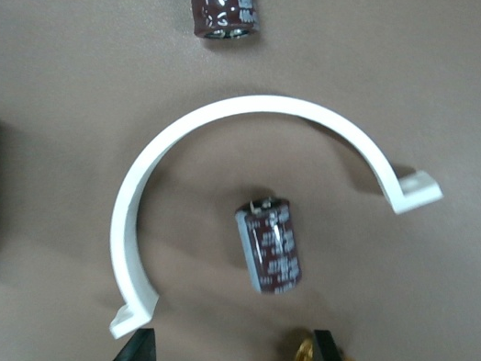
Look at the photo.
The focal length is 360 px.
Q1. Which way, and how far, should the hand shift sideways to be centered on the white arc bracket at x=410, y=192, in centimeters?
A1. Roughly 9.2 cm right for the white arc bracket at x=410, y=192.

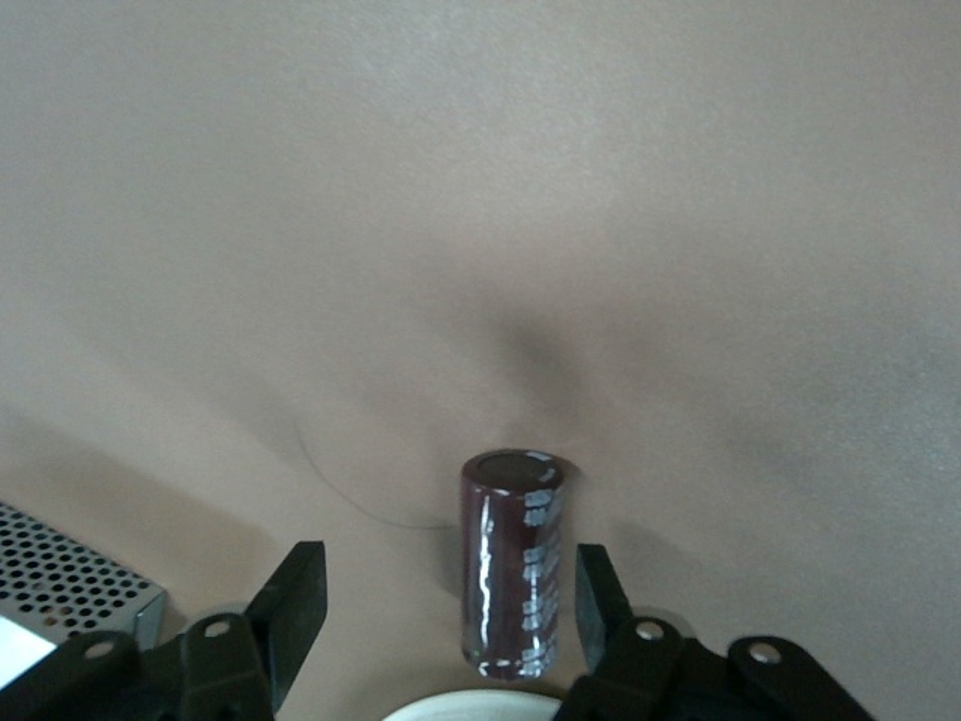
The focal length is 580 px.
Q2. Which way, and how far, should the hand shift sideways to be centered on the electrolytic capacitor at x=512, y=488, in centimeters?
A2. Roughly 1.8 cm right for the electrolytic capacitor at x=512, y=488.

